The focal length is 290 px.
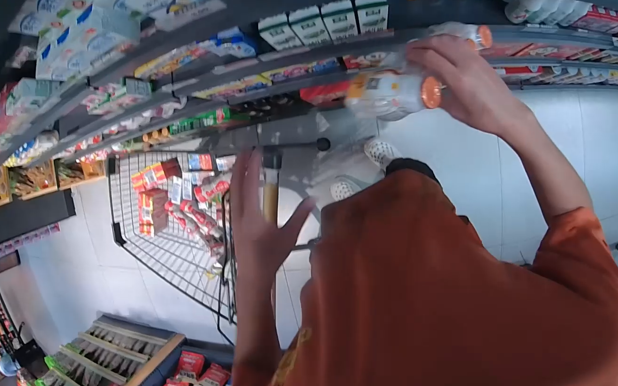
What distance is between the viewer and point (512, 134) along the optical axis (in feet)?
0.858

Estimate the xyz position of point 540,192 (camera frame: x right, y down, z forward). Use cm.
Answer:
(29.6, 0.2, 28.7)

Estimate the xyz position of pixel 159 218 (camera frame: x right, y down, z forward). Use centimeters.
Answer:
(-62.8, 11.0, 110.9)

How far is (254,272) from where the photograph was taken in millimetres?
360

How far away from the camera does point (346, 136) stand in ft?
4.423

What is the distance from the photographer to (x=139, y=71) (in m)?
0.577

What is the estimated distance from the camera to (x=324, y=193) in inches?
57.21

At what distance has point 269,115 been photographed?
1.299 metres

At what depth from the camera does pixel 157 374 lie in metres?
1.448

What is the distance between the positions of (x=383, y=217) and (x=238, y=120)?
98.5 cm

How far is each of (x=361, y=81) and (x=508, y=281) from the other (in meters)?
0.260

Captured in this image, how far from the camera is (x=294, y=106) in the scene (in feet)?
4.239

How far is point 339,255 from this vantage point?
0.397 metres

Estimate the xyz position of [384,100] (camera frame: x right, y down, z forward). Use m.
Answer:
(0.078, -0.096, 0.286)

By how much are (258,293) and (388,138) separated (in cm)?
111.3

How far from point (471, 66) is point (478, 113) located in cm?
5.1
